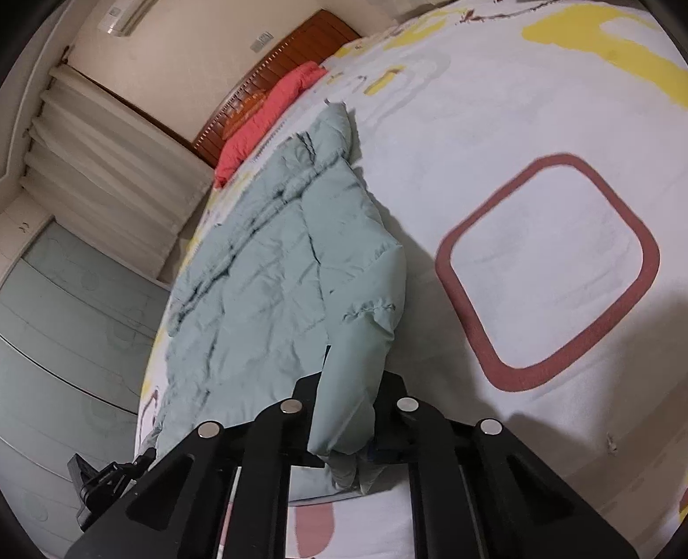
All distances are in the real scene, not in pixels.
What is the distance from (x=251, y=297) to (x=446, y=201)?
19.2 cm

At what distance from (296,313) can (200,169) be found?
200.0cm

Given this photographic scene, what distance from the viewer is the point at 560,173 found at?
9.8 cm

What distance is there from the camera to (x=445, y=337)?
0.111 metres

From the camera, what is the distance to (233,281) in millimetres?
307

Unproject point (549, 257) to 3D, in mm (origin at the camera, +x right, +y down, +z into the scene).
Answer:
(86, -10, 90)

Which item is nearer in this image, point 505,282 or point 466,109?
point 505,282

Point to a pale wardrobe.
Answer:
(60, 343)

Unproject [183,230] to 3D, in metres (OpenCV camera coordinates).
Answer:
(-1.428, -0.440, 2.087)

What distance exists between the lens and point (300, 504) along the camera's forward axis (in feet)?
0.334

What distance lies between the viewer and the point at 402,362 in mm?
121

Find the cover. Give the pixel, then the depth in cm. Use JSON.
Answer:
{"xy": [544, 123], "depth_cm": 11.4}

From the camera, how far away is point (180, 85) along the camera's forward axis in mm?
1313

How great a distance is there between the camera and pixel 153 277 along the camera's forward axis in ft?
7.478

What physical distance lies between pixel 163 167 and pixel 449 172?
2.242 m

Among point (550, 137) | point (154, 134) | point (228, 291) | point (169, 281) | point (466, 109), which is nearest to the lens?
point (550, 137)

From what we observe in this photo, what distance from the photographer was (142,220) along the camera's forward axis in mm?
1854

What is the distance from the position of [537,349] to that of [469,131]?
0.160 m

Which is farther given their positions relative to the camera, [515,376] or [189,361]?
[189,361]
